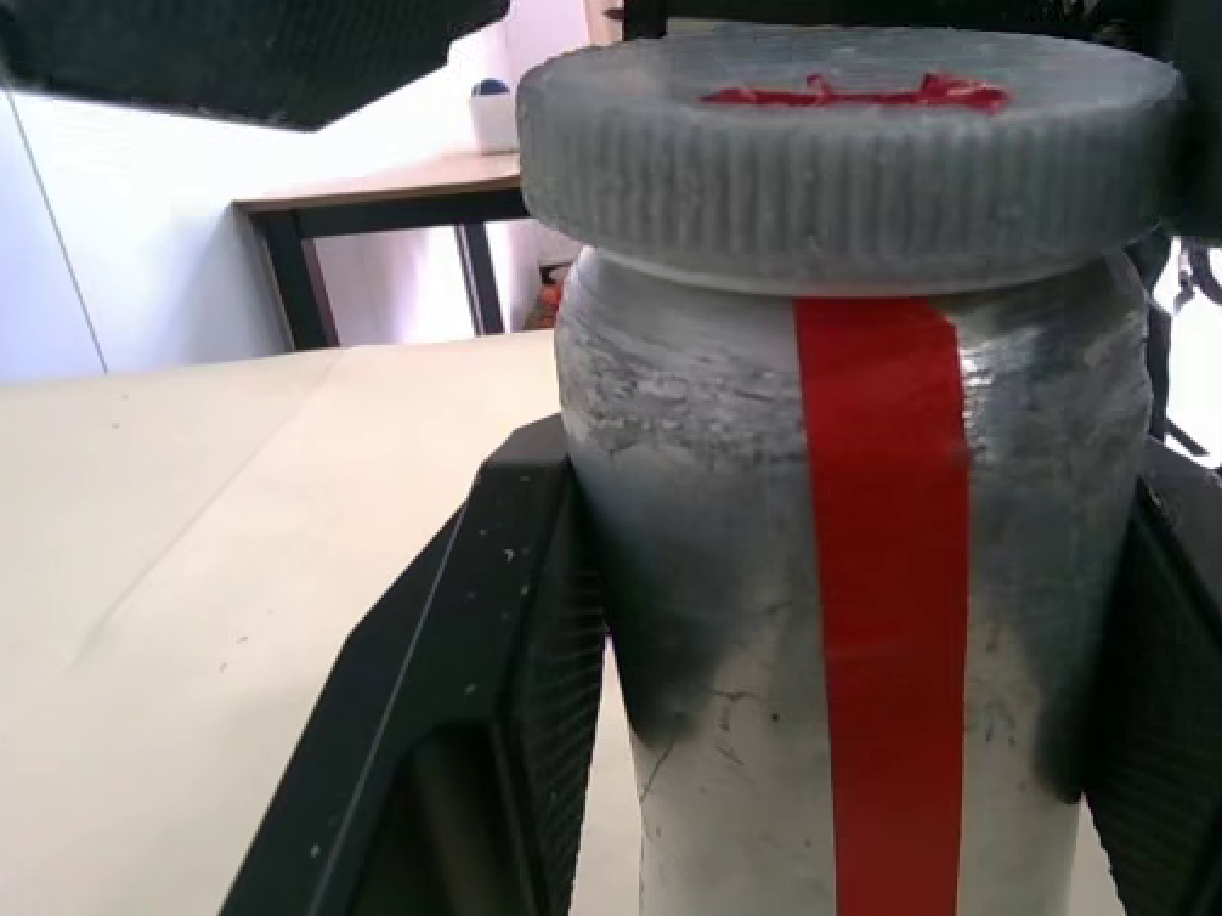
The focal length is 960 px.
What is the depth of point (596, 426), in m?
0.070
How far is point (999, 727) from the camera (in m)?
0.071
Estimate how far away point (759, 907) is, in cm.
7.9
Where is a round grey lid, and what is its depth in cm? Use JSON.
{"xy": [846, 200], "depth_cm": 5.6}
